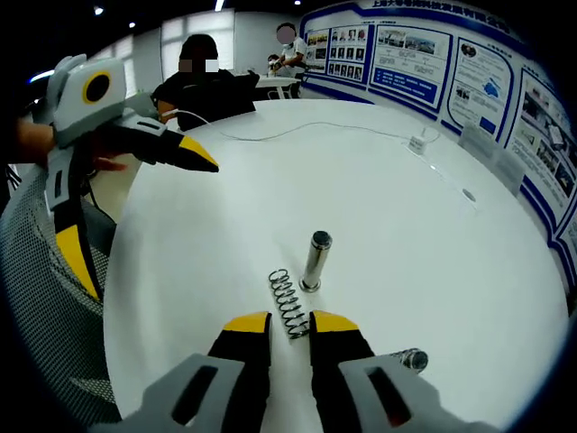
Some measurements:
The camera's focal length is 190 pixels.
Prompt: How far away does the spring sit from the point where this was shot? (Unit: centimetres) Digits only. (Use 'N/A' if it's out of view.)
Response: 13.0

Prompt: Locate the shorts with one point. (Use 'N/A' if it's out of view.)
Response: N/A

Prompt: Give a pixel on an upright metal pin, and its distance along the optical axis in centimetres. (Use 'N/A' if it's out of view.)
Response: 315,261, 11.0 cm

